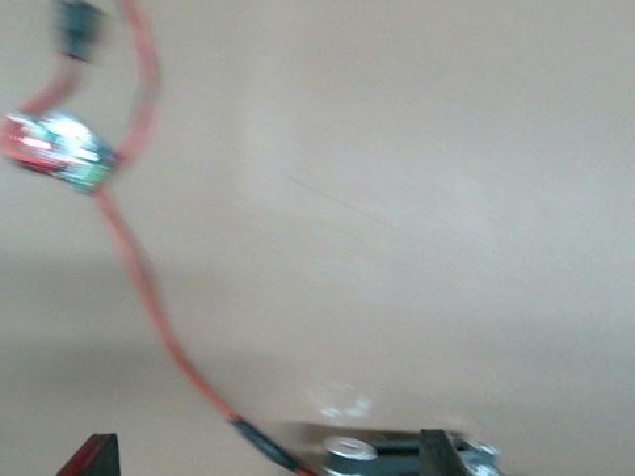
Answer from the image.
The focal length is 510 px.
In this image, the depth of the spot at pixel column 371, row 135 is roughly 37 cm.
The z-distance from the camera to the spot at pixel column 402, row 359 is 38 cm.
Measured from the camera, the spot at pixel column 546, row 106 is 39 cm away.
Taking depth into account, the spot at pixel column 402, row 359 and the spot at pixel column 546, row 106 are 22 cm apart.
